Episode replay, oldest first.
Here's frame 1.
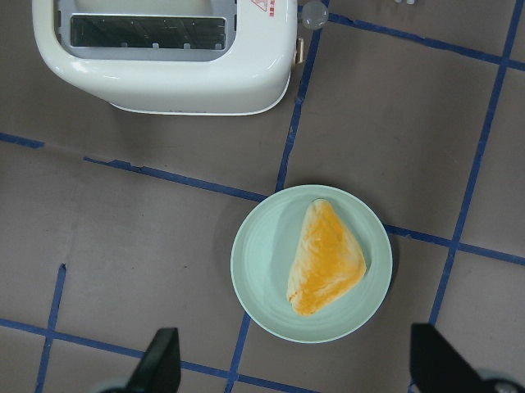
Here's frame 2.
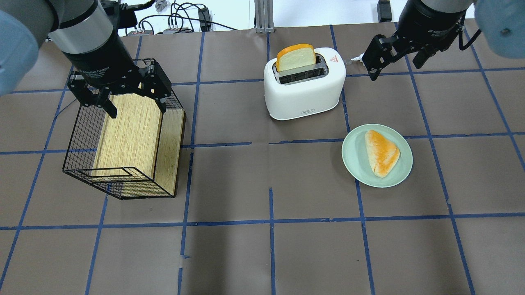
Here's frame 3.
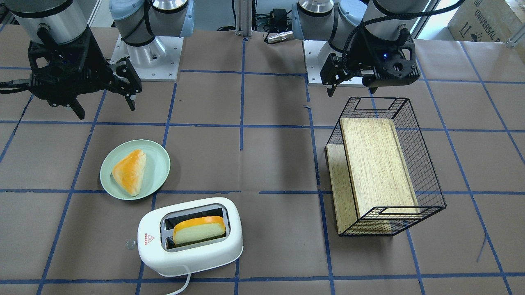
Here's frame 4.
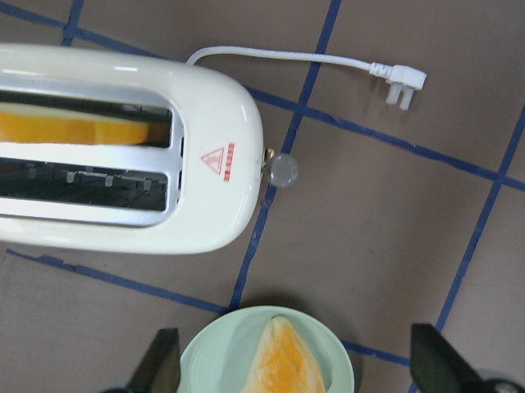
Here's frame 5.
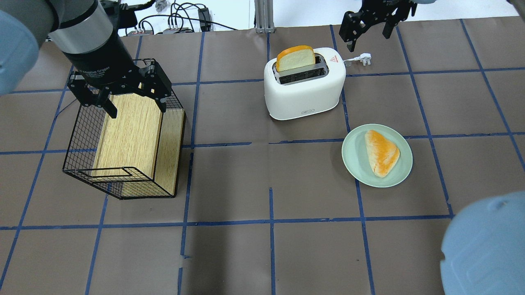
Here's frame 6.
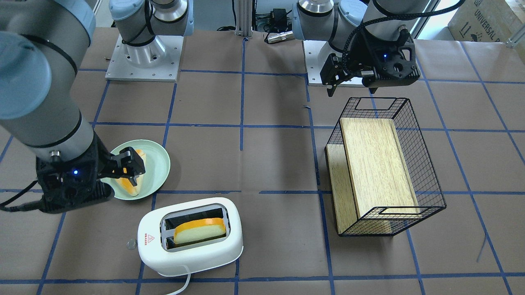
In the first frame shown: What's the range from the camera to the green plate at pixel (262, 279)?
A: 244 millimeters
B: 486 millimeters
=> B
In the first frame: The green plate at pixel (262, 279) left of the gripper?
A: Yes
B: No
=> A
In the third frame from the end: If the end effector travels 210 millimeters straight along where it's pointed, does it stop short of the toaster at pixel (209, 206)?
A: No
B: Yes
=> A
